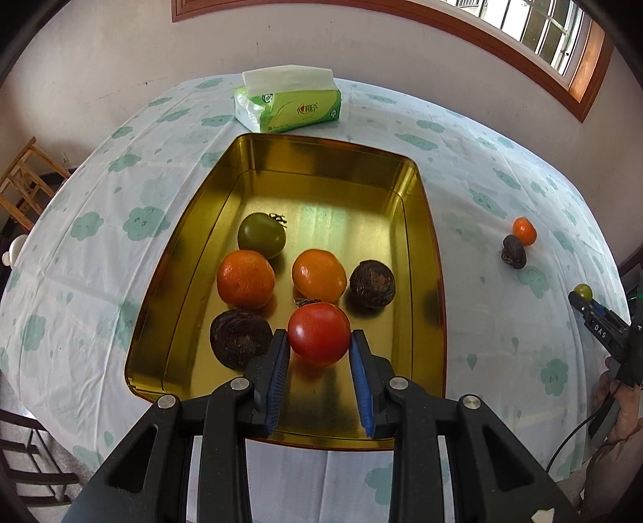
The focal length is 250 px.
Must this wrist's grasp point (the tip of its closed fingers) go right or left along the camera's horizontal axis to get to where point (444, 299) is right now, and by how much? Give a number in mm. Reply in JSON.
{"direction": "right", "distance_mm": 75}

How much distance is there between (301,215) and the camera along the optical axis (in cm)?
22.2

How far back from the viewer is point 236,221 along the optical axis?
0.694 feet

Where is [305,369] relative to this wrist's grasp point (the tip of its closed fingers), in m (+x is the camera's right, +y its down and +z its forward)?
(-0.010, 0.030, 0.027)

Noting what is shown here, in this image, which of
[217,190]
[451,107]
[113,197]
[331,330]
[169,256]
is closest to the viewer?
[331,330]

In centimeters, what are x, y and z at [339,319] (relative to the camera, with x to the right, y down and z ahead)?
(0.9, 2.1, 11.1)

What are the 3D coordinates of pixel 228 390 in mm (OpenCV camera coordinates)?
(-31, 39, 73)

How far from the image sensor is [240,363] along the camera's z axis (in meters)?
0.14

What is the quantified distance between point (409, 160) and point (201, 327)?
230 mm

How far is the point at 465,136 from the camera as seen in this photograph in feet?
1.25

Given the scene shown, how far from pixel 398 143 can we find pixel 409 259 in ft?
0.68

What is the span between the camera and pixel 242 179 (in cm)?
23.7

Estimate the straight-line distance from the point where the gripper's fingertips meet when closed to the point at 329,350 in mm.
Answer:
25

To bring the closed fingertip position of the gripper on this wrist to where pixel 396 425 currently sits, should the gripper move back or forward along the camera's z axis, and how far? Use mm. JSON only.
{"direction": "back", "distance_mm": 66}

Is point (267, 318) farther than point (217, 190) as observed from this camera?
No

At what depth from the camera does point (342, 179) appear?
247 millimetres

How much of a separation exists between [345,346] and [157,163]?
0.33 meters

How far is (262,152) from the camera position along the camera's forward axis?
0.735ft

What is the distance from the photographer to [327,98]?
0.925 feet

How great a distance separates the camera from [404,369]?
0.16 metres

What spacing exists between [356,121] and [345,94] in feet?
0.43

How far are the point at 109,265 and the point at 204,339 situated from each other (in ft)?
0.45

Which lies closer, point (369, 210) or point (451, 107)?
point (369, 210)

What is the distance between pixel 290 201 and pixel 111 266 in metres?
0.19

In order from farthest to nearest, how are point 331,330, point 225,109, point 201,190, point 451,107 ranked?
point 451,107
point 225,109
point 201,190
point 331,330

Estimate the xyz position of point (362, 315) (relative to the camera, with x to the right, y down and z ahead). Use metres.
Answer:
(0.031, 0.031, 0.180)
